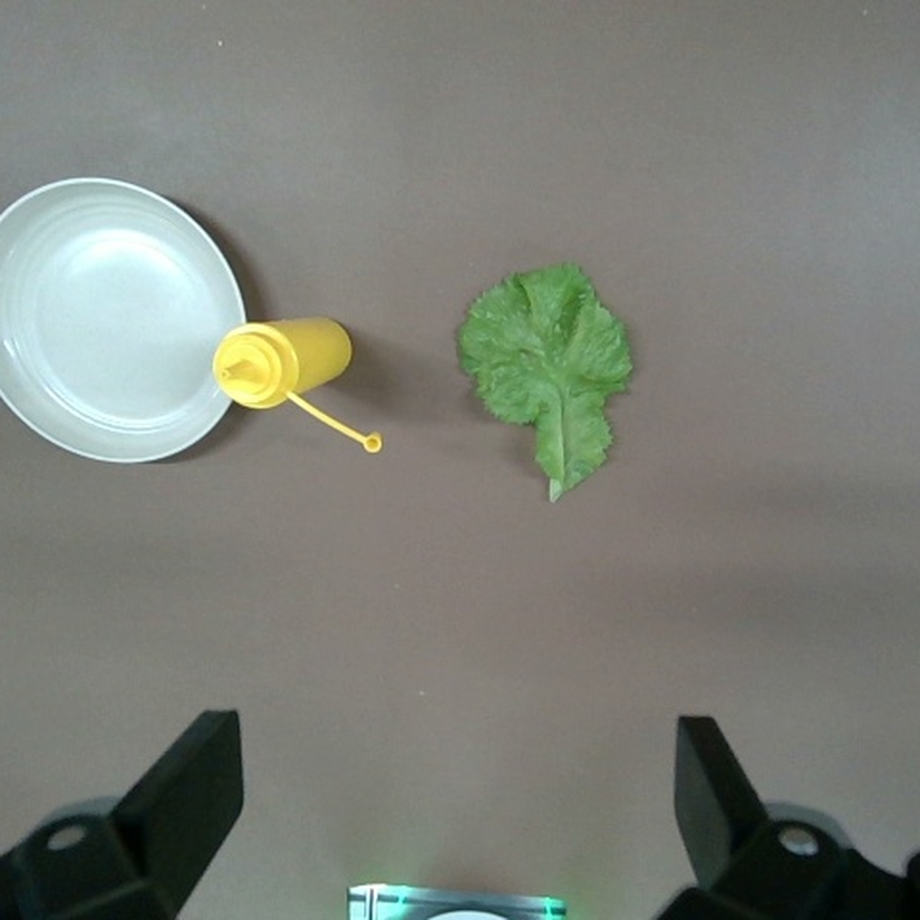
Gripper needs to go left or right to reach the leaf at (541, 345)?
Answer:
right
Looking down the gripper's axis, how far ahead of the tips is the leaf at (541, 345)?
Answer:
~37.4 centimetres
